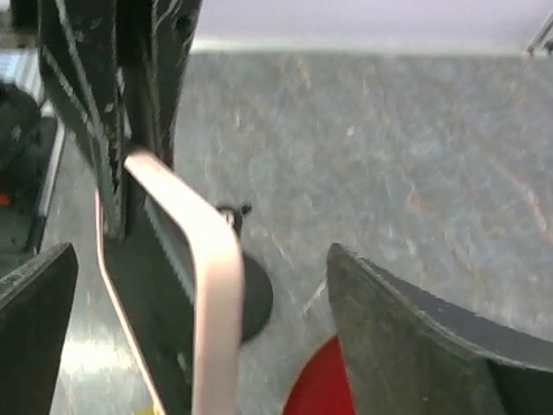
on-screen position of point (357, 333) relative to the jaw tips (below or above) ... below
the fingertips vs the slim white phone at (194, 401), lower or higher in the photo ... higher
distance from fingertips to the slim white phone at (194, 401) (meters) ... 0.039
